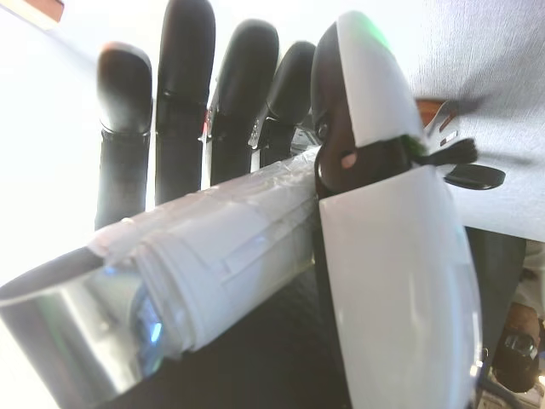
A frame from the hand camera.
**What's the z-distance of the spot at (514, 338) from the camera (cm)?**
90.6 cm.

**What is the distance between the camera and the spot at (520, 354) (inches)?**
Approximately 34.7 in.

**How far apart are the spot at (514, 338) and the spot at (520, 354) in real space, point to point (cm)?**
5.1 cm

